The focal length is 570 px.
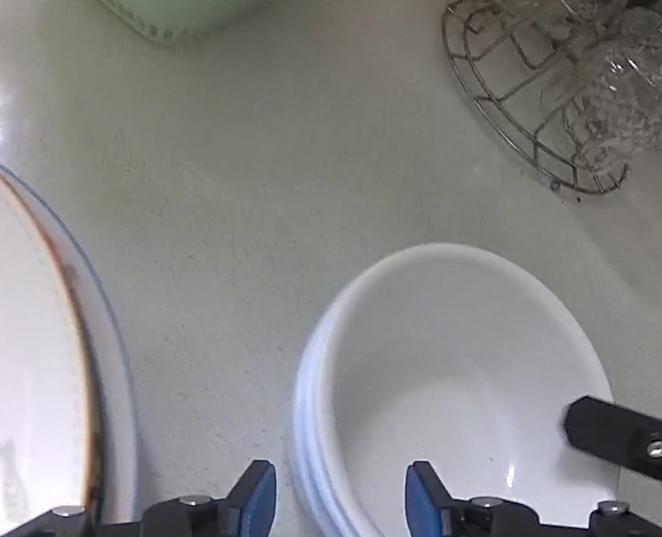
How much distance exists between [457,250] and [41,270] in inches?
5.03

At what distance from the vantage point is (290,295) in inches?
9.13

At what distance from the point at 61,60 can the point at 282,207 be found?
123 mm

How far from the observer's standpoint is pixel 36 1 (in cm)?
23.7

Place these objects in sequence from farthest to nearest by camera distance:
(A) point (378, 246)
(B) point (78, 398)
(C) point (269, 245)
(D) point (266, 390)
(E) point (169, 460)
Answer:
(A) point (378, 246)
(C) point (269, 245)
(D) point (266, 390)
(E) point (169, 460)
(B) point (78, 398)

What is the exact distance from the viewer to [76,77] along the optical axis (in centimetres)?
23.0

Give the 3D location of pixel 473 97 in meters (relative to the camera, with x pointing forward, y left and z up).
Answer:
(0.336, -0.085, 0.105)

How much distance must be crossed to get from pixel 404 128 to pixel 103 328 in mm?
197

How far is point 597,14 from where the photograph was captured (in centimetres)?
28.3

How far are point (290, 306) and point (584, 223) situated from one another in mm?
213

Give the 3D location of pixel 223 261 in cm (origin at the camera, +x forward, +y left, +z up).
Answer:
(22.5, 4.2, 0.3)

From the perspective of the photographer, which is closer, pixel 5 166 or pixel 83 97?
pixel 5 166

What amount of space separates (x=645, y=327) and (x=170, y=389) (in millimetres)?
293

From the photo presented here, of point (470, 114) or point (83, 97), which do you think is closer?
point (83, 97)

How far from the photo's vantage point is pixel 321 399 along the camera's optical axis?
6.13 inches

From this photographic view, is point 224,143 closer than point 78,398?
No

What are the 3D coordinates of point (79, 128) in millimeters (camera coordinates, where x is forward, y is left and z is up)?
(221, 104, 61)

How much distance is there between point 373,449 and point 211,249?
0.323 ft

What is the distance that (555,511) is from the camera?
18.5cm

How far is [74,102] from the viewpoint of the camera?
0.225 meters

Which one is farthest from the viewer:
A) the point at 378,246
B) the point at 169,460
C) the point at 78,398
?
the point at 378,246

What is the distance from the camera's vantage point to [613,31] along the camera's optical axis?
0.902 feet

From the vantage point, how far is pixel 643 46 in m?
0.258
